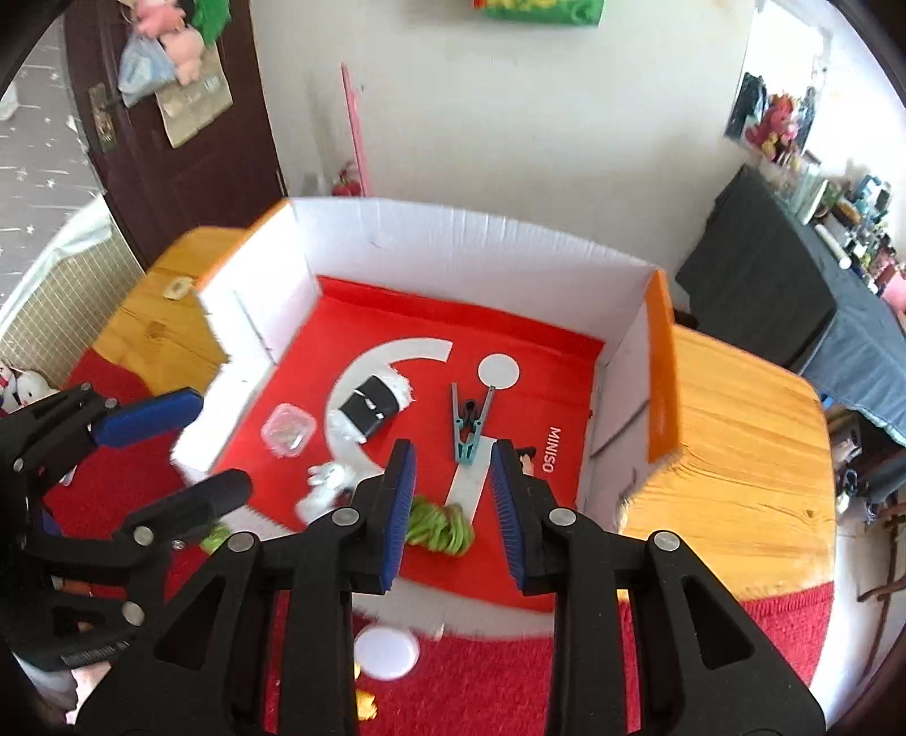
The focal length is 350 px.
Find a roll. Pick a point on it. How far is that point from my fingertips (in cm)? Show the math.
Where the fingertips would meet: pixel (453, 457), depth: about 12.9 cm
Roll: pixel (374, 405), depth: about 23.5 cm
Forward = object depth - fingertip depth = 23.5 - 12.9 = 10.6 cm
Right of the fingertips: about -5.3 cm
Down from the fingertips: about -0.6 cm
Straight-line distance = sqrt(forward^2 + right^2 + down^2) = sqrt(10.6^2 + (-5.3)^2 + (-0.6)^2) = 11.9 cm
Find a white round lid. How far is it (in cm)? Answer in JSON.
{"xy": [388, 651], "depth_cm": 15.1}
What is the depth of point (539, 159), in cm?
100.9
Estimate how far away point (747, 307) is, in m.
0.64
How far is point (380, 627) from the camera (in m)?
0.16
